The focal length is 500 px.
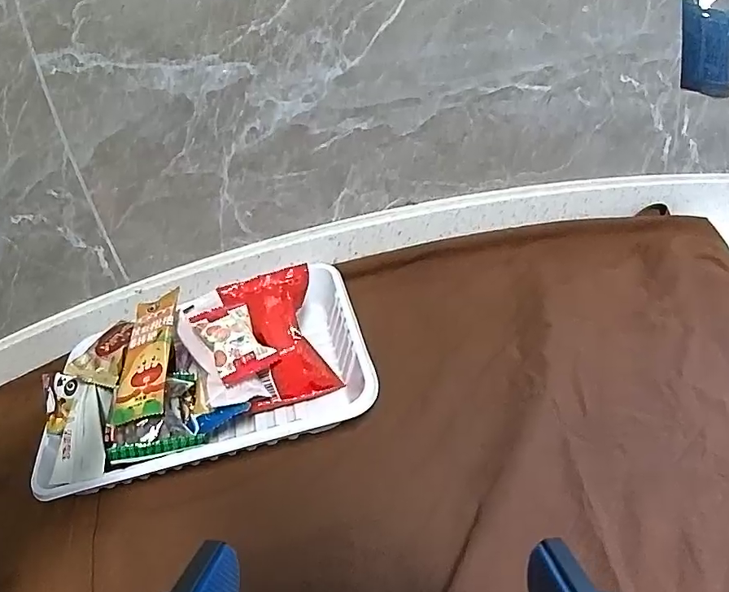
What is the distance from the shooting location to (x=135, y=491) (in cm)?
30.5

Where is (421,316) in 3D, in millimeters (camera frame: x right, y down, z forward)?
(46, 17, 406)

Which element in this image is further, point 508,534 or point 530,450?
point 530,450

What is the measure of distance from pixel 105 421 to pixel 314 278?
0.716ft

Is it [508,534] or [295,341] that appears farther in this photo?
[295,341]

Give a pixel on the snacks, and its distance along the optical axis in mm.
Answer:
(209, 366), 331 mm

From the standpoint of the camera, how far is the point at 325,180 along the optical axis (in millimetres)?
437

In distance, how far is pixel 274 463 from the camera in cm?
31.0

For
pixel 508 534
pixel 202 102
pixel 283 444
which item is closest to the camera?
pixel 508 534

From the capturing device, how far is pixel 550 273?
415 millimetres

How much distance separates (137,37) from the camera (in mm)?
334

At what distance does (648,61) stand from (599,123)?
0.094m

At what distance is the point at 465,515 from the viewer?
257mm

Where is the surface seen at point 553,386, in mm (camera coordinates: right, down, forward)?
(131, 59, 324)

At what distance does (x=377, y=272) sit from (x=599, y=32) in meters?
0.324

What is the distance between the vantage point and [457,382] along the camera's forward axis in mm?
343

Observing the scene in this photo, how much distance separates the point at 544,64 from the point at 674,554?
40.6 centimetres

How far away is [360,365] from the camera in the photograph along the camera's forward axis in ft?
1.103
